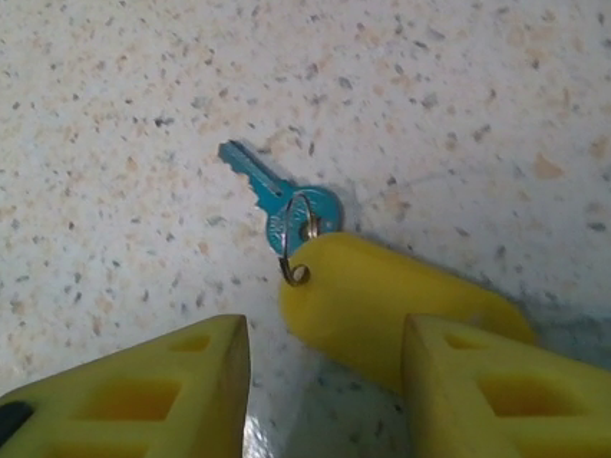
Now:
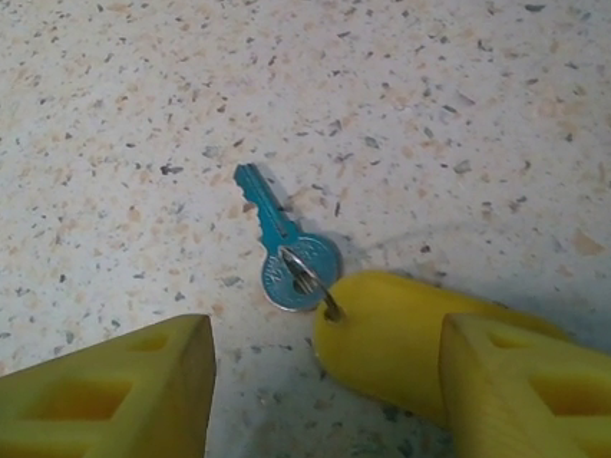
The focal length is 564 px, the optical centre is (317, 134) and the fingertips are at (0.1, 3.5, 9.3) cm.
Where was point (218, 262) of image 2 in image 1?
[204, 203]
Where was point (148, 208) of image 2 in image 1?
[143, 158]
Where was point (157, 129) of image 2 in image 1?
[151, 85]
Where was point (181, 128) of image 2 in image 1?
[173, 82]
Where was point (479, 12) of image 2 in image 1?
out of view
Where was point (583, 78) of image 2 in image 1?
[552, 3]
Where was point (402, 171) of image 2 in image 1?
[372, 108]
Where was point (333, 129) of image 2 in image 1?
[310, 73]
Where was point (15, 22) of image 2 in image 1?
out of view
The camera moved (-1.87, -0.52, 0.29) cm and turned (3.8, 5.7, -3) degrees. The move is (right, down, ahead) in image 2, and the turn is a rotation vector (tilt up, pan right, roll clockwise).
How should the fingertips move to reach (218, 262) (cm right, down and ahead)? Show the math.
In image 1: (204, 203)
Lens distortion: small
Without the rotation = (204, 203) rotated by (-3.8, -5.7, 3) degrees = (138, 236)
Parallax in x = 138 - 218 = -80 px
Pixels from centre = 138 - 317 = -179 px
Depth = (focal length * move right - pixels from centre * move ahead) / parallax = (564 * (-1.87) - (-179) * 0.29) / (-80) = (-1054.68 - (-51.91)) / (-80) = -1002.77 / (-80) = 12.5 cm
Right of the camera = (x - centre x) * depth / focal length = (218 - 317) * 12.5 / 564 = -2.2 cm
Down from the camera = (y - centre y) * depth / focal length = (262 - 134) * 12.5 / 564 = 2.8 cm
Offset = (right, down, depth) - fingertips = (-2.2, 2.8, 12.5) - (0.1, 3.5, 9.3) = (-2.3, -0.7, 3.2) cm
Would closing now pinch that exact spot? no
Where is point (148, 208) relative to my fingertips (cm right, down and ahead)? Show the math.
In image 1: (143, 158)
Lens distortion: small
Without the rotation = (143, 158) rotated by (-3.8, -5.7, 3) degrees = (76, 186)
Parallax in x = 76 - 148 = -72 px
Pixels from centre = 76 - 317 = -241 px
Depth = (focal length * move right - pixels from centre * move ahead) / parallax = (564 * (-1.87) - (-241) * 0.29) / (-72) = (-1054.68 - (-69.89)) / (-72) = -984.79 / (-72) = 13.7 cm
Right of the camera = (x - centre x) * depth / focal length = (148 - 317) * 13.7 / 564 = -4.1 cm
Down from the camera = (y - centre y) * depth / focal length = (208 - 134) * 13.7 / 564 = 1.8 cm
Offset = (right, down, depth) - fingertips = (-4.1, 1.8, 13.7) - (0.1, 3.5, 9.3) = (-4.2, -1.7, 4.4) cm
Would closing now pinch that exact spot? no
